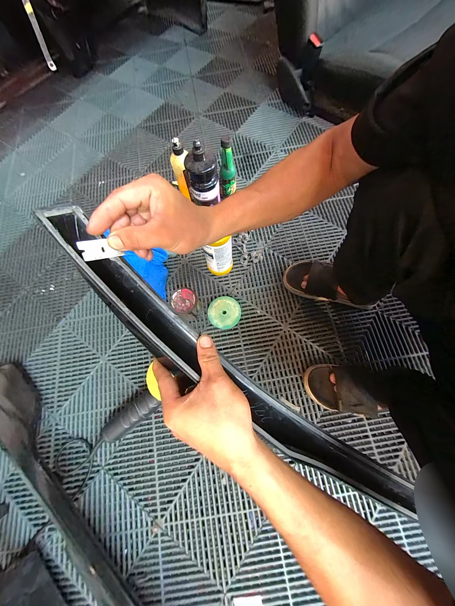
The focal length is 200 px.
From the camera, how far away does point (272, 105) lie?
0.851 m

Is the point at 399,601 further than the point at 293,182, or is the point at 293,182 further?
the point at 293,182

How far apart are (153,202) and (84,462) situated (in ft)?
2.263

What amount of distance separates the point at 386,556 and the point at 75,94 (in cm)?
169.0

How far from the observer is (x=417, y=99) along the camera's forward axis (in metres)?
0.189

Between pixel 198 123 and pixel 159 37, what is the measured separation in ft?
2.230

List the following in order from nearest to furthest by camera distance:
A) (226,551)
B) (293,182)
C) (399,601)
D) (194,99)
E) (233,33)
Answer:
1. (399,601)
2. (293,182)
3. (226,551)
4. (194,99)
5. (233,33)

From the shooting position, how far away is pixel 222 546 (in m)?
0.478

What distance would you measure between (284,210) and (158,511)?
2.400 feet

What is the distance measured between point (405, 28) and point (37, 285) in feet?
4.595

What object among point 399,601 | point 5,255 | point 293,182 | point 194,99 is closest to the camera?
point 399,601

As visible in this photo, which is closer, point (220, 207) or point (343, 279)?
point (220, 207)

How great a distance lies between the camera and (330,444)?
0.900ft

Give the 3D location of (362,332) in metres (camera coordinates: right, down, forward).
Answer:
(0.398, 0.087, 0.583)

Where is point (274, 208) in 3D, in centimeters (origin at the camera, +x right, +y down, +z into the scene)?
(6.7, -13.5, 28.4)

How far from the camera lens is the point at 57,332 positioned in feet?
2.069

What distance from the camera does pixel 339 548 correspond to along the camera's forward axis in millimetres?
165

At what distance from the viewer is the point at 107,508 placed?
501 mm

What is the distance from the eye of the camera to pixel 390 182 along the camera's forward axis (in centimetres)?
22.6

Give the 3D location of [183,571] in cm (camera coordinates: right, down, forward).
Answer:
(-10.3, 62.7, 46.2)

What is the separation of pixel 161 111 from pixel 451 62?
106.2cm

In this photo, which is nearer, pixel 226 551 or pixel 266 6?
pixel 226 551

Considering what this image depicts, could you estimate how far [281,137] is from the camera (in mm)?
797
